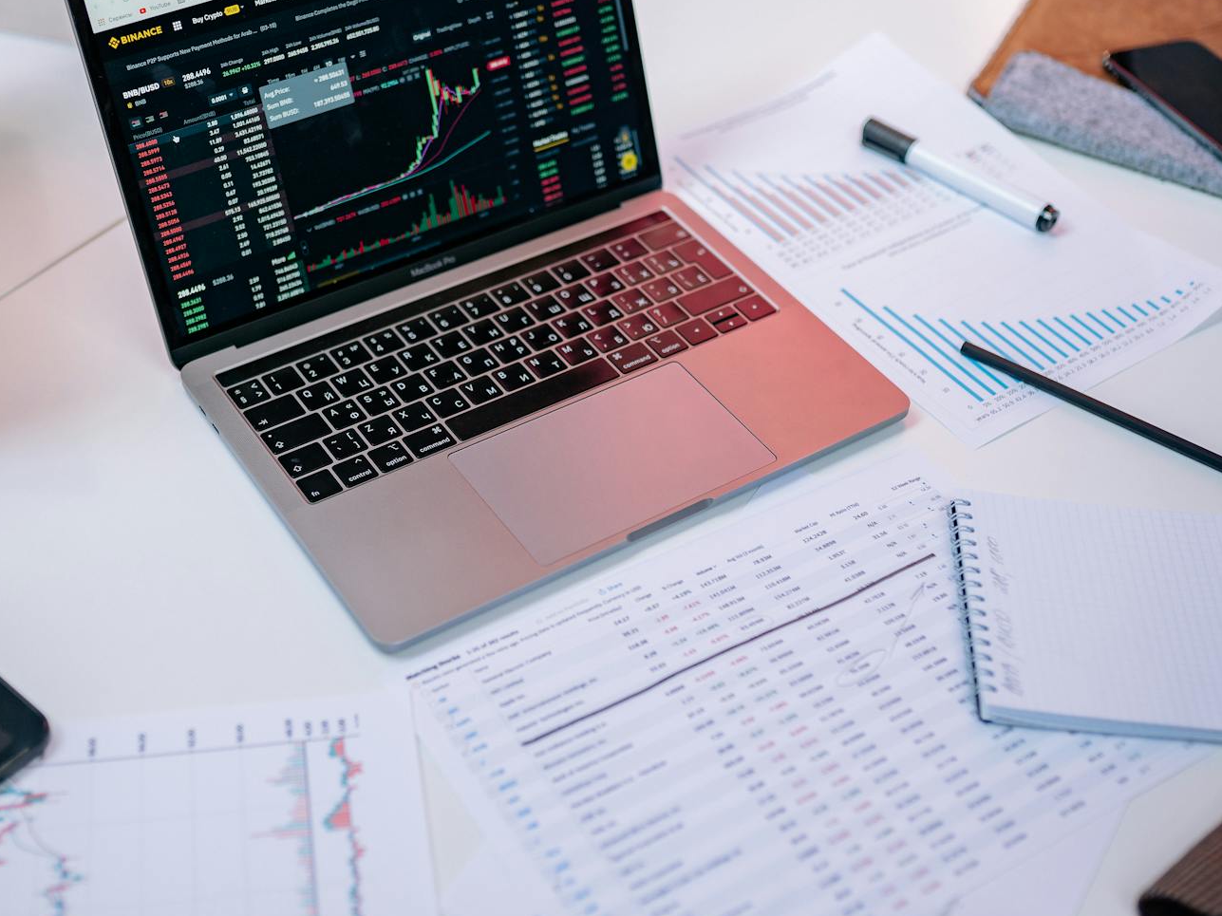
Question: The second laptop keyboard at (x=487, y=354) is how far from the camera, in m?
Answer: 0.948 m

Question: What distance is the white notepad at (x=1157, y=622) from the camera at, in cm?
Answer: 85.0 cm

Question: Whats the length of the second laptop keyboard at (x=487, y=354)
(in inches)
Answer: 10.0 in

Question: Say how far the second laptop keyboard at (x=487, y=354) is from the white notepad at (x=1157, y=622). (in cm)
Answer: 34.7 cm

